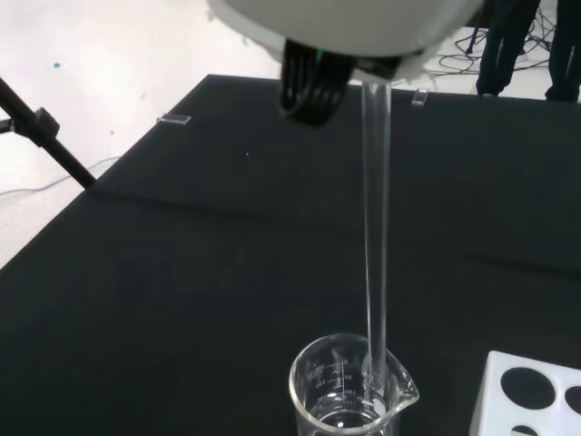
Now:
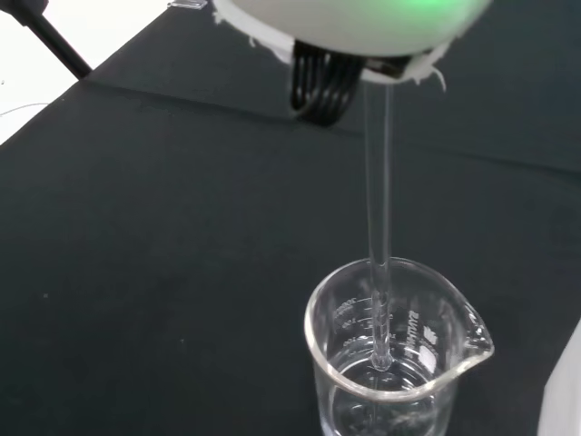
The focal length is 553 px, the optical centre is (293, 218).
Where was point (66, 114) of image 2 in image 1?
[77, 220]
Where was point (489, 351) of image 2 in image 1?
[416, 397]
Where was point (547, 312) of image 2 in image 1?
[470, 369]
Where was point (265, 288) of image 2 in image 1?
[254, 361]
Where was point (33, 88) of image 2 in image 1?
[9, 176]
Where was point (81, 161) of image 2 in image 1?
[93, 261]
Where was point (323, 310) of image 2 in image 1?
[301, 374]
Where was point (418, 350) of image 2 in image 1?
[372, 402]
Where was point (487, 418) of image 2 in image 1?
out of view
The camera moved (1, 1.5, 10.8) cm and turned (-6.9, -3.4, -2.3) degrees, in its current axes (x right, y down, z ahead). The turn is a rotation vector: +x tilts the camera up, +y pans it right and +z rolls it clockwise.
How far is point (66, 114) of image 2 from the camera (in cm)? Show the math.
In image 1: (77, 220)
Lens distortion: small
Corrected for the turn = (77, 220) rotated by (6.9, 3.4, 2.3) degrees = (114, 146)
Parallax in x = 114 - 66 = 48 px
Pixels from centre = 114 - 293 = -179 px
Depth = (focal length × move right - pixels from centre × move ahead) / parallax = (553 × 1 - (-179) × 10.8) / 48 = (553 - (-1933.2)) / 48 = 2486.2 / 48 = 51.8 cm
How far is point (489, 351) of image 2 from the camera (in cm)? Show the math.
In image 1: (416, 397)
Lens distortion: small
Corrected for the turn = (416, 397) rotated by (6.9, 3.4, 2.3) degrees = (441, 333)
Parallax in x = 441 - 489 = -48 px
Pixels from centre = 441 - 293 = 148 px
Depth = (focal length × move right - pixels from centre × move ahead) / parallax = (553 × 1 - 148 × 10.8) / (-48) = (553 - 1598.4) / (-48) = -1045.4 / (-48) = 21.8 cm
